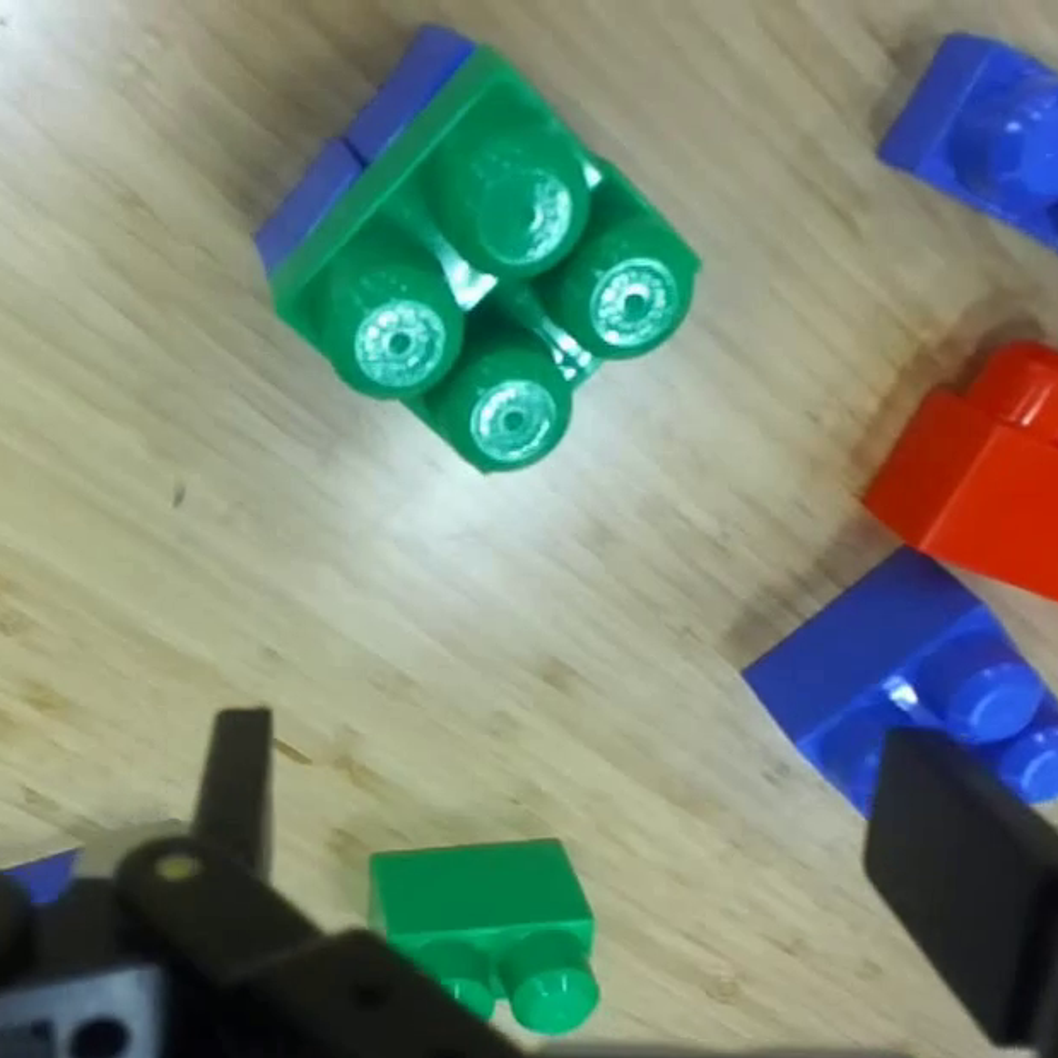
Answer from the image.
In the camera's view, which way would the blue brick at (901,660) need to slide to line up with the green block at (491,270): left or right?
left
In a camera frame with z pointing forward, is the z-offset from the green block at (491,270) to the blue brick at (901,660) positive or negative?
positive
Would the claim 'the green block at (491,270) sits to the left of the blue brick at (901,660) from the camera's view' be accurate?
yes
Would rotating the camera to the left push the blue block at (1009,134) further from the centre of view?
yes
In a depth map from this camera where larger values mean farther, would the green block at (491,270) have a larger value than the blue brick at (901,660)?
no
